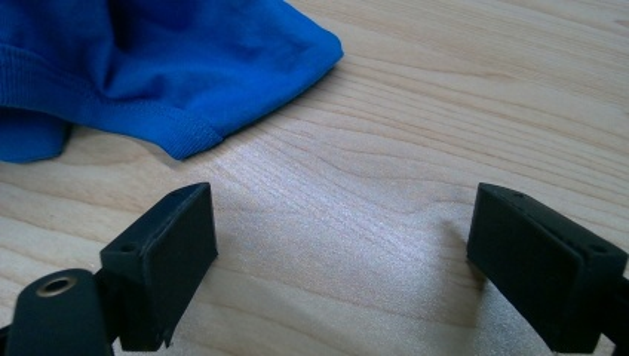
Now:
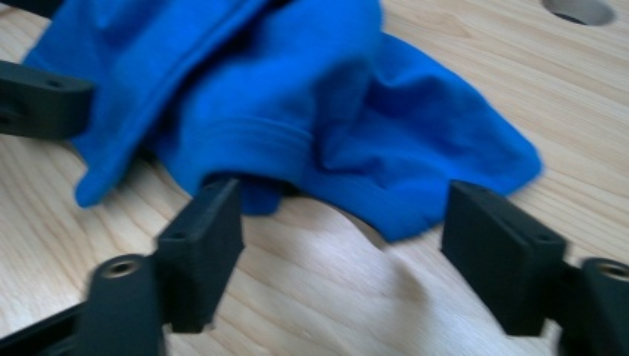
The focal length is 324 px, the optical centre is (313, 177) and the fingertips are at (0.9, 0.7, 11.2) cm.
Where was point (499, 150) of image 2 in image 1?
[290, 45]
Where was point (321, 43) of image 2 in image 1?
out of view
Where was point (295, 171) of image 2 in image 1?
[40, 98]
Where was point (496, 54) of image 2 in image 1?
out of view
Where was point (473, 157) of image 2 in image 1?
[267, 58]
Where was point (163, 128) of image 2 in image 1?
out of view
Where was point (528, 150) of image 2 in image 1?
[328, 38]
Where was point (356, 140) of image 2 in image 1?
[144, 62]
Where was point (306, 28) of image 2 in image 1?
out of view
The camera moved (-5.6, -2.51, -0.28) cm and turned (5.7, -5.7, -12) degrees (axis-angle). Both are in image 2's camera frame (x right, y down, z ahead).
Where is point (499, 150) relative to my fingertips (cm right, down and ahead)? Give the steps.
In image 1: (290, 45)
Lens distortion: small
Without the rotation = (290, 45) rotated by (-5.7, 5.7, 12) degrees = (346, 82)
Parallax in x = 346 − 499 = -153 px
Pixels from centre = 346 − 313 = 33 px
Depth = (focal length × move right − pixels from centre × move ahead) / parallax = (324 × (-5.6) − 33 × (-0.28)) / (-153) = (-1814.4 − (-9.24)) / (-153) = -1805.16 / (-153) = 11.8 cm
Right of the camera = (x − centre x) × depth / focal length = (499 − 313) × 11.8 / 324 = 6.8 cm
Down from the camera = (y − centre y) × depth / focal length = (150 − 177) × 11.8 / 324 = -1.0 cm
Offset = (right, down, depth) − fingertips = (6.8, -1.0, 11.8) − (0.9, 0.7, 11.2) = (5.9, -1.7, 0.6) cm
Would the fingertips close on that exact spot? no
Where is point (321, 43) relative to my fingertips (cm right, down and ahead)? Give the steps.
In image 1: out of view, so can't triangulate
Depth by eye ≈ 11.3 cm
Right of the camera = (x − centre x) × depth / focal length = (321 − 313) × 11.3 / 324 = 0.3 cm
Down from the camera = (y − centre y) × depth / focal length = (43 − 177) × 11.3 / 324 = -4.7 cm
Offset = (right, down, depth) − fingertips = (0.3, -4.7, 11.3) − (0.9, 0.7, 11.2) = (-0.6, -5.4, 0.1) cm
Would the fingertips close on that exact spot? no
